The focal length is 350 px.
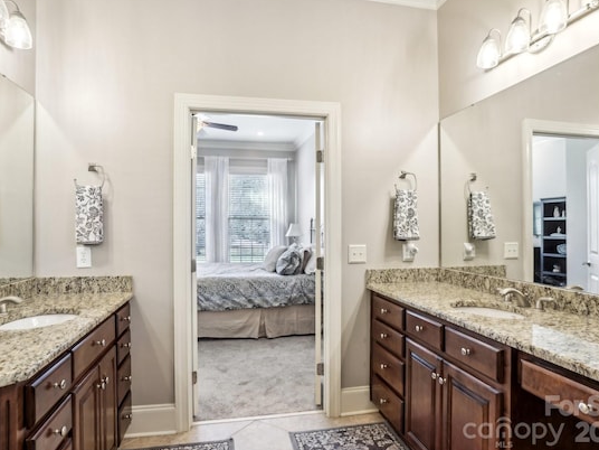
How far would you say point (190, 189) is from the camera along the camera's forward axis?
2261 mm

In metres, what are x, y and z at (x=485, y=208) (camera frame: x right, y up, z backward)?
(1.16, 0.10, -2.19)

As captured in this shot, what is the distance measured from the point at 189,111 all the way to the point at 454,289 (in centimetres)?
201

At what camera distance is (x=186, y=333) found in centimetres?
223

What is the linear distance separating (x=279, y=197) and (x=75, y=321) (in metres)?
5.28

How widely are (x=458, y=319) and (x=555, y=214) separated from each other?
76 cm

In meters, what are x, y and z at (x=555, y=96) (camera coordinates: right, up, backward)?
(1.25, 0.63, -1.71)

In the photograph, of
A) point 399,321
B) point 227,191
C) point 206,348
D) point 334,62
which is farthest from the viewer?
point 227,191

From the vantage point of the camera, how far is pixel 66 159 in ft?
6.98

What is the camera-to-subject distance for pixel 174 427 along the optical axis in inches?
87.3

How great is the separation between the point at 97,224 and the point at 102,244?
0.49 ft

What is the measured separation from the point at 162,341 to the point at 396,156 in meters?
1.99

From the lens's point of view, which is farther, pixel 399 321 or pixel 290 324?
pixel 290 324

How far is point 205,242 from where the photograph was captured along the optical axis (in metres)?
6.39

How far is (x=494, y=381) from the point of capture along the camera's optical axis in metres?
1.32

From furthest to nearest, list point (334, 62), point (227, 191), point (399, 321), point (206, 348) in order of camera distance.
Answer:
1. point (227, 191)
2. point (206, 348)
3. point (334, 62)
4. point (399, 321)

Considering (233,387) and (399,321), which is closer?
(399,321)

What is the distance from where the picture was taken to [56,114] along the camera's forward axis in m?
2.12

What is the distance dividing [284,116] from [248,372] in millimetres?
2192

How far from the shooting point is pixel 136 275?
2.19m

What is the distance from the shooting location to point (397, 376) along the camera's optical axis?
2072 mm

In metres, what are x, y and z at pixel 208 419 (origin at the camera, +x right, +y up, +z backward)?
(-0.61, -1.30, -2.38)

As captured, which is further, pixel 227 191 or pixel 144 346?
pixel 227 191
